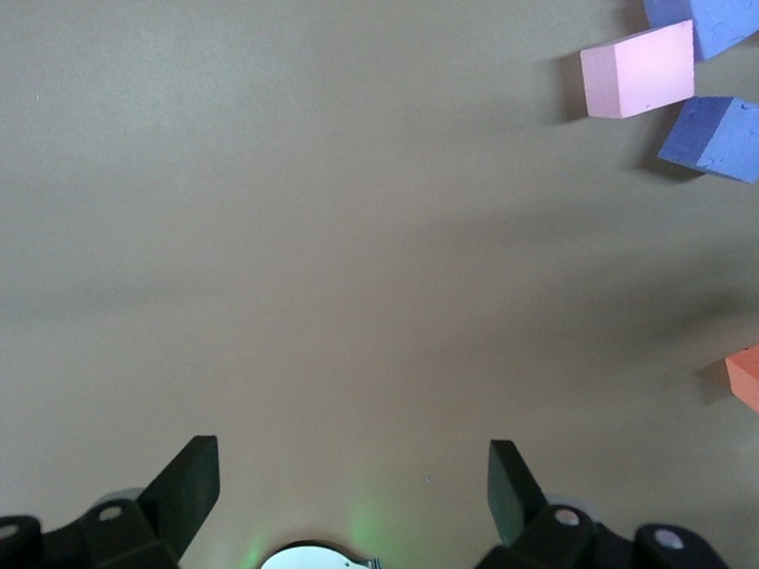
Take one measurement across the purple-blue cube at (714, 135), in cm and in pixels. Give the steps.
Real size ≈ 6.5 cm
Edge pixels: (706, 172), (724, 97)
Size in the image = sqrt((724 - 706)^2 + (172 - 97)^2) = 77 px
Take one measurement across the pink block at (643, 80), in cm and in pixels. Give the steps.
Real size ≈ 6.2 cm
Edge pixels: (632, 35), (650, 109)
Size in the image = sqrt((650 - 632)^2 + (109 - 35)^2) = 76 px
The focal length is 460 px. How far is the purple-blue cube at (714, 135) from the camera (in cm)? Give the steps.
Distance = focal length * real size / size in the image = 460 * 6.5 / 77 = 38.8 cm
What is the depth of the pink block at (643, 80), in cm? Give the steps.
Distance = focal length * real size / size in the image = 460 * 6.2 / 76 = 37.5 cm
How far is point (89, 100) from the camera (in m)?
0.417
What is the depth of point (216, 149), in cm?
44.0
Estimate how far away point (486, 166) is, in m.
0.462
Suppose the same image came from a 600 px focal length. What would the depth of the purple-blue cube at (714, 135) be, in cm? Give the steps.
Distance = focal length * real size / size in the image = 600 * 6.5 / 77 = 50.6 cm
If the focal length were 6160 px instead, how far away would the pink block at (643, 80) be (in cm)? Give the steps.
Distance = focal length * real size / size in the image = 6160 * 6.2 / 76 = 502.5 cm
